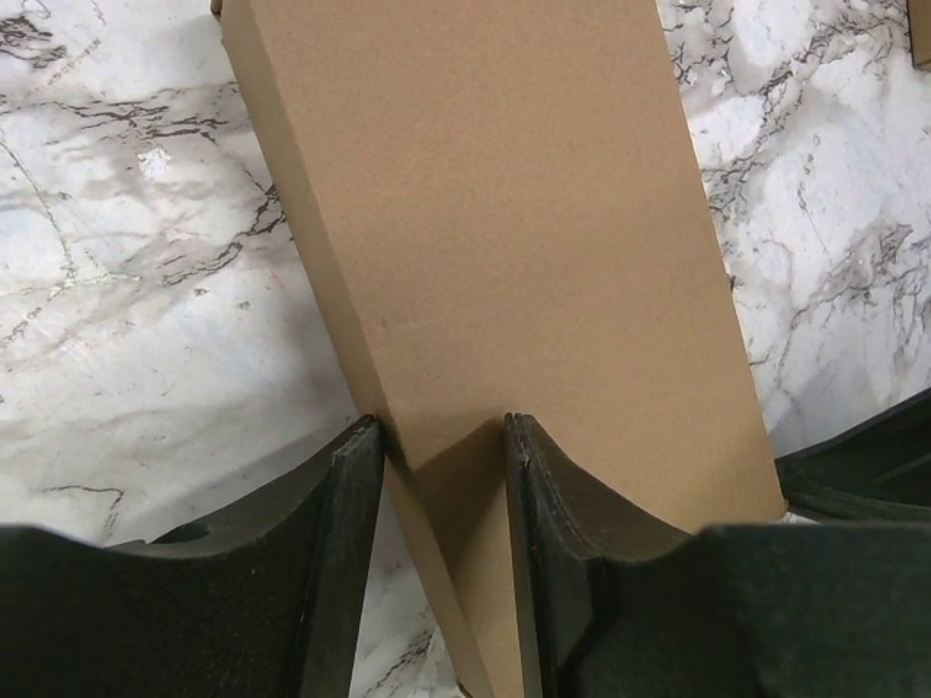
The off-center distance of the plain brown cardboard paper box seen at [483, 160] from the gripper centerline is 0.4 in right.
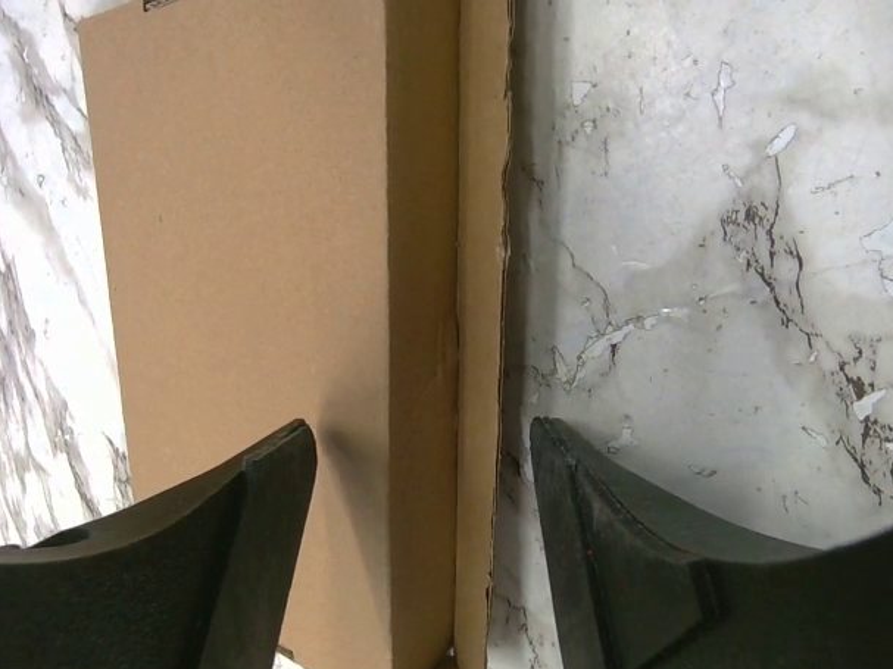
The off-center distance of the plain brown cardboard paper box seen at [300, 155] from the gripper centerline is 1.1 in left.
